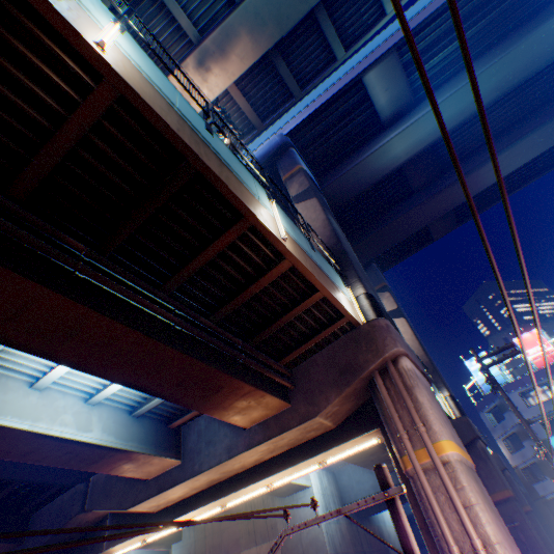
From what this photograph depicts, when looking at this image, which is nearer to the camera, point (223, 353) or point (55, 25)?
point (55, 25)

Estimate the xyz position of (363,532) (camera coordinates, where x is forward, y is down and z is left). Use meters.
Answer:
(21.14, 17.23, -5.86)

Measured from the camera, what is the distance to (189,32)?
694 inches

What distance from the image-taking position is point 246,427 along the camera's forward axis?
12211 millimetres

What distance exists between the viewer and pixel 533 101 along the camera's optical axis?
24.9 meters

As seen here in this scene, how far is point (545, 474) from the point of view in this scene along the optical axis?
29.6m

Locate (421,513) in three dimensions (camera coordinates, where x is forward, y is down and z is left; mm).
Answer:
(8735, 6577, -4040)

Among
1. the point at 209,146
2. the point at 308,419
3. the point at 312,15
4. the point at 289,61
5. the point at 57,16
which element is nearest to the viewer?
the point at 57,16

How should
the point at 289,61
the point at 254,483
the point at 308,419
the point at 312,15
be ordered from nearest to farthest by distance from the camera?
1. the point at 308,419
2. the point at 254,483
3. the point at 312,15
4. the point at 289,61

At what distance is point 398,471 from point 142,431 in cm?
922

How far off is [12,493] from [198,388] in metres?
14.3

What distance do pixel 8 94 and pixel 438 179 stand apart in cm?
2854

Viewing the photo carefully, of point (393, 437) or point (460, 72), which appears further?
point (460, 72)

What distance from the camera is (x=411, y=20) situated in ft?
69.5

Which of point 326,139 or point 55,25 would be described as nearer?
point 55,25

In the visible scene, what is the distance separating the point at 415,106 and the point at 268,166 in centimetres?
1097

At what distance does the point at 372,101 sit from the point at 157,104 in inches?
800

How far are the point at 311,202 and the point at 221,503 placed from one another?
14.8 m

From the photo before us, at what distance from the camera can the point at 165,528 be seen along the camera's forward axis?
2.96 m

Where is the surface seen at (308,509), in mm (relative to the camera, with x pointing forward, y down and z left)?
(18787, 13821, -1906)

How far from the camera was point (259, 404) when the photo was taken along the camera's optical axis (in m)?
11.1

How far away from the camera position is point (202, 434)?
43.0ft

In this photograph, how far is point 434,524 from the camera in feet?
25.8
